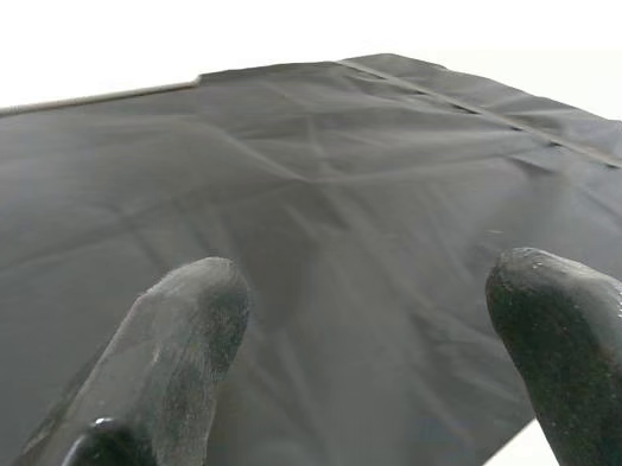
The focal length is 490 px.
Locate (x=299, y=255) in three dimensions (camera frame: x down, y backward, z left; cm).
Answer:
(1.2, -25.3, 0.6)

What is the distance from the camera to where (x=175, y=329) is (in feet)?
0.22

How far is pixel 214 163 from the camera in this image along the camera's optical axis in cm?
34.5

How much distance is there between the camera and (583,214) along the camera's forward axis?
13.00 inches

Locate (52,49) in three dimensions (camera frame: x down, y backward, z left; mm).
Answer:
(-157, -421, 220)

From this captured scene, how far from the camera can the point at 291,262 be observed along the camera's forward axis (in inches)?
9.74

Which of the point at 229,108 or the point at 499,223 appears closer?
the point at 499,223

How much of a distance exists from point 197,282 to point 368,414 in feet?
0.38

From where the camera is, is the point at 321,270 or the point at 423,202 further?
the point at 423,202

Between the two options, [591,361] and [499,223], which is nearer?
[591,361]

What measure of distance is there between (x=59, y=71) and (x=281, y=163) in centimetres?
23.3

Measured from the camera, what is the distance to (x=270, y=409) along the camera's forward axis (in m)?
0.17

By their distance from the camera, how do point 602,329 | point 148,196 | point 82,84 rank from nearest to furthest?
point 602,329 → point 148,196 → point 82,84

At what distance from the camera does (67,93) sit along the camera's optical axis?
442mm

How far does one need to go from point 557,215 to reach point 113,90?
0.40 metres

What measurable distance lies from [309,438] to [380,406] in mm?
30

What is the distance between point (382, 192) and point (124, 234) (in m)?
0.16

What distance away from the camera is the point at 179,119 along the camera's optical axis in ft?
1.36

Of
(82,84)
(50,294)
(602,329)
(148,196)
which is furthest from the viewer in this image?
(82,84)

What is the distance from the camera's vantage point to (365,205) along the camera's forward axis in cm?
30.4

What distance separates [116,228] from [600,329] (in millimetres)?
253

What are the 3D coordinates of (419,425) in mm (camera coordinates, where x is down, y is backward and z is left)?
(68, -169, -39)

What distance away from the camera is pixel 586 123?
478 millimetres
